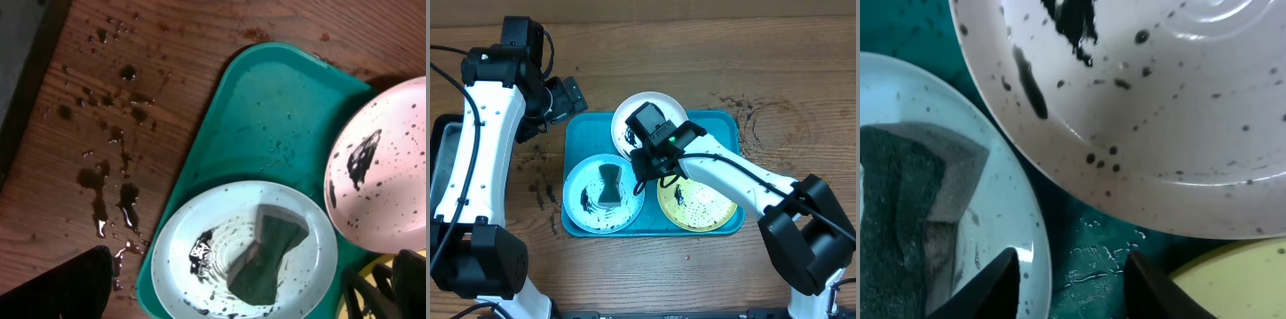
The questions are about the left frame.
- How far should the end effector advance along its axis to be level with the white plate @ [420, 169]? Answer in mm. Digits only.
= 193
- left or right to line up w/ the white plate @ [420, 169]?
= right
